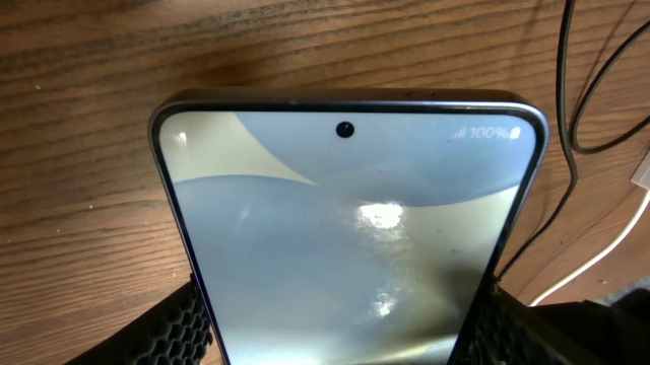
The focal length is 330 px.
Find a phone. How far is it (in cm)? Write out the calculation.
Location: (346, 191)
Edge pixels: (179, 226), (511, 226)
Apparent span = 511 - 179 = 332 px
Real span ~ 7.3 cm
Distance from the camera = focal length * real span / apparent span = 330 * 7.3 / 332 = 7.3 cm
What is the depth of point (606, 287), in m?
0.616
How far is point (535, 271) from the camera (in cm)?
42.9
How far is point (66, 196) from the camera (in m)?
0.152
